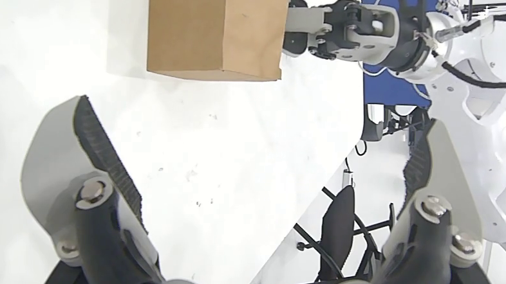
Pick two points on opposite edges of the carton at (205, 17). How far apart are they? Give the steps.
True span: about 11.2 cm
Edges: (148, 15), (284, 21)
Apparent span = sqrt((284 - 148)^2 + (21 - 15)^2) = 136 px
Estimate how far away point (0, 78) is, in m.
0.168
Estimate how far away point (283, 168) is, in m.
0.472
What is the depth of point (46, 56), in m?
0.188
